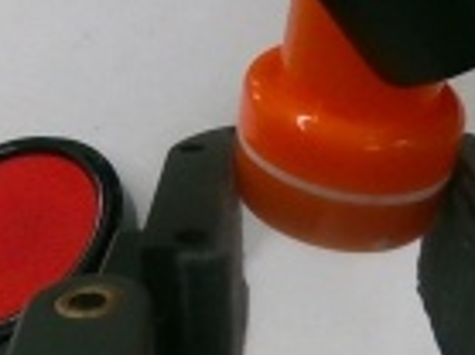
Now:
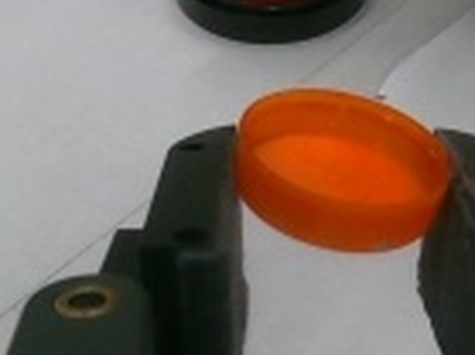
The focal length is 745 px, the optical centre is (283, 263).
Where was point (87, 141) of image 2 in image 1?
out of view
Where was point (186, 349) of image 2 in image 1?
on the gripper
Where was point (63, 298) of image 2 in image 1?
on the gripper
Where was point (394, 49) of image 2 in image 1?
hidden
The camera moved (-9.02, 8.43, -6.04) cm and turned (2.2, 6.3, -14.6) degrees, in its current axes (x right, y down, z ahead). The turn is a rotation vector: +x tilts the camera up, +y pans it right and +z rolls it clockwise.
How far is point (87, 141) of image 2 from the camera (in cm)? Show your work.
In image 1: out of view, so can't triangulate
Depth ≈ 21.9 cm
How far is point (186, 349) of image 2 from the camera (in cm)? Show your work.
In image 1: it moves with the camera, so can't triangulate
Depth ≈ 8.1 cm
